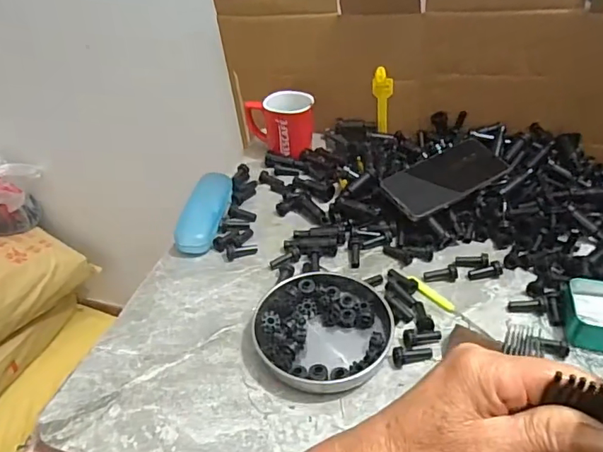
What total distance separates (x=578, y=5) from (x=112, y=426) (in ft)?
2.369

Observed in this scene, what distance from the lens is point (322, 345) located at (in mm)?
542

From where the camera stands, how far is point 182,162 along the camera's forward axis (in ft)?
5.275

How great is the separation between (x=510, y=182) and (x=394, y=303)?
9.90 inches

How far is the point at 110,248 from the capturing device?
5.007 feet

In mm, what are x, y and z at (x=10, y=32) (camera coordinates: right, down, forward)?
(-765, -509, 1321)

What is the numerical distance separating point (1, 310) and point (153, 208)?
1.985 ft

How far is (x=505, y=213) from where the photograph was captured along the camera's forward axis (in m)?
0.640

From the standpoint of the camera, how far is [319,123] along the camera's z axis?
866 millimetres

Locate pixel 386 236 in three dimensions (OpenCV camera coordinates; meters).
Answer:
(0.106, 0.014, 0.630)

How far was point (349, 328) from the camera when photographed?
1.782 ft

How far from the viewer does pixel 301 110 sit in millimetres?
768

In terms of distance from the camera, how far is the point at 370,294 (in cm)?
54.9

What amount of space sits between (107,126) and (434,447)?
145.3 cm

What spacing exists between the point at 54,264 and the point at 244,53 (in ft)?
2.325

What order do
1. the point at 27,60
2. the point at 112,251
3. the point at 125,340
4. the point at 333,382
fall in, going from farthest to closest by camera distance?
the point at 112,251
the point at 27,60
the point at 125,340
the point at 333,382

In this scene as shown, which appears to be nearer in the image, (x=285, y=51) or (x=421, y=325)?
(x=421, y=325)

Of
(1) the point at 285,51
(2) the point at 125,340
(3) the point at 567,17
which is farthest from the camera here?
(1) the point at 285,51

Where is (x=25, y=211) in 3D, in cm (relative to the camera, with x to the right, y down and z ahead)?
(-66.6, -3.5, 121.5)

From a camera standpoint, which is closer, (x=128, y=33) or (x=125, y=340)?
(x=125, y=340)

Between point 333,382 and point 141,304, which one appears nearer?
point 333,382

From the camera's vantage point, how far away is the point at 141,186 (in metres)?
1.564

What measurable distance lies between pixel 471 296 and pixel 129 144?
48.68 inches
